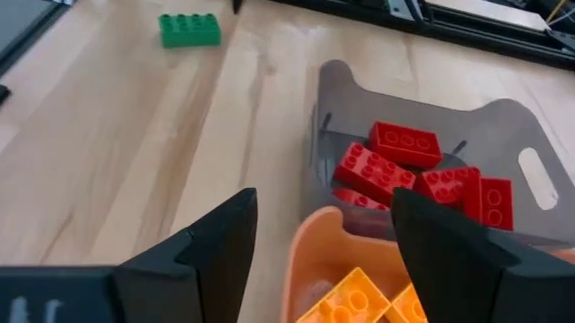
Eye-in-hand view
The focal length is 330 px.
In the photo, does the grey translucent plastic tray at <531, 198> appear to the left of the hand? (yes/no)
No.

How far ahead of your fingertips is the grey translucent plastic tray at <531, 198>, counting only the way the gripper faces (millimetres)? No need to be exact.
128 millimetres.

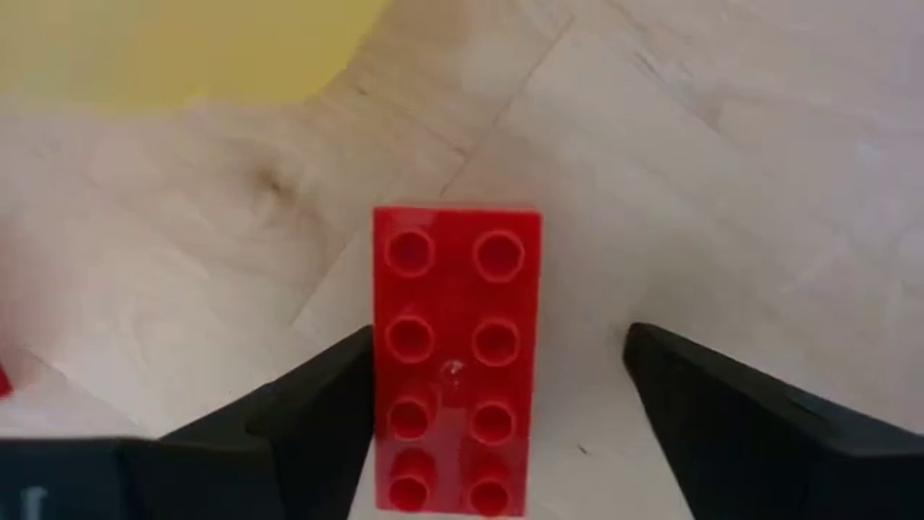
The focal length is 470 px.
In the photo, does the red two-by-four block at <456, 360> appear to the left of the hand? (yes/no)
Yes.

